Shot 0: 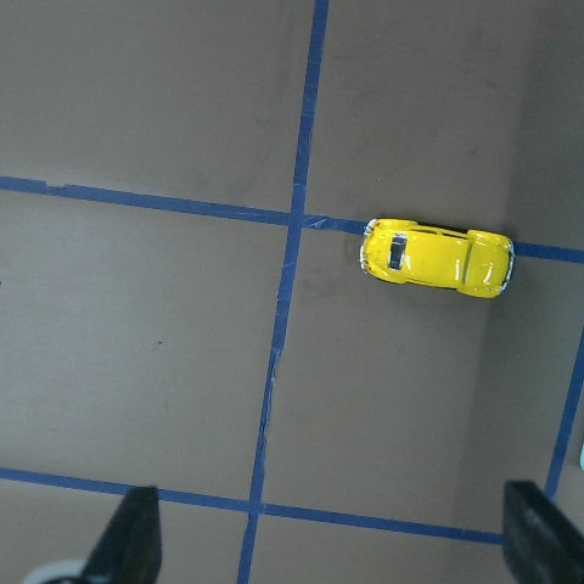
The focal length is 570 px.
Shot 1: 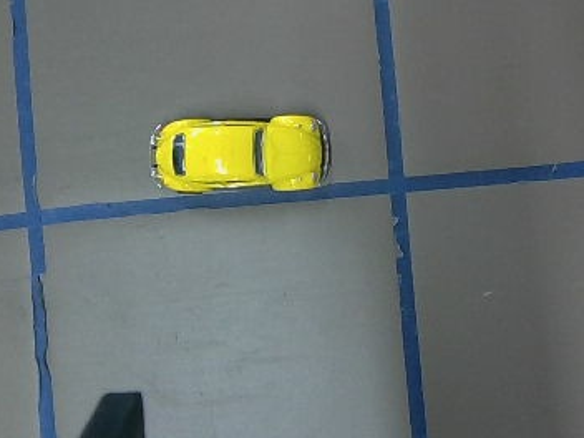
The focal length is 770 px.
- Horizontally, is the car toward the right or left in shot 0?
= right
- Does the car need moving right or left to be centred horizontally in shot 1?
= right
